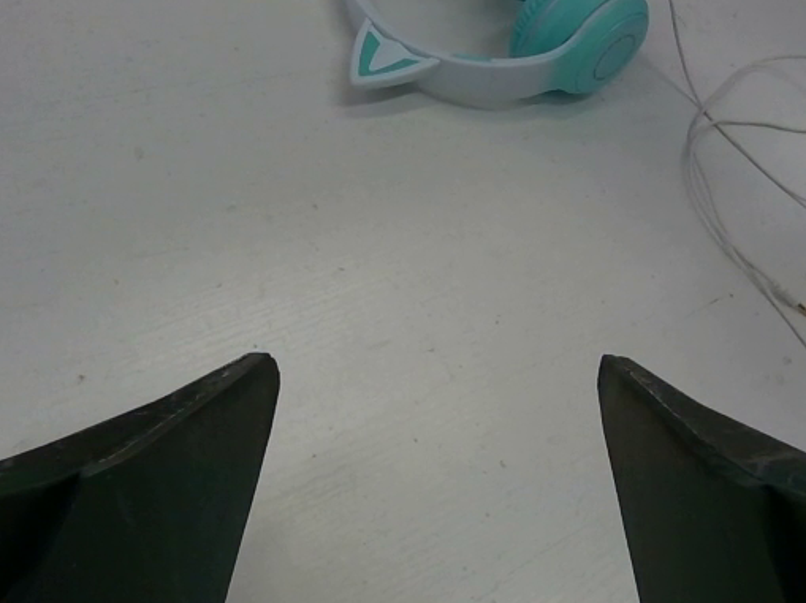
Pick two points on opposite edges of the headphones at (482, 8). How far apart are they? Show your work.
Real size ≈ 17.9 cm
Opposite edges: (347, 8), (646, 8)
Size in the image = 646 - 347 = 299 px
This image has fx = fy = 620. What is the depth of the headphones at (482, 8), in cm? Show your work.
Depth = focal length * real size / size in the image = 620 * 17.9 / 299 = 37.1 cm
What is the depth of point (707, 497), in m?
0.085
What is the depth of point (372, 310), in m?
0.301
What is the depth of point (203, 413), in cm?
11.1
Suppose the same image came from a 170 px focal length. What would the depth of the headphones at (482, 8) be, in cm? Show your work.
Depth = focal length * real size / size in the image = 170 * 17.9 / 299 = 10.2 cm
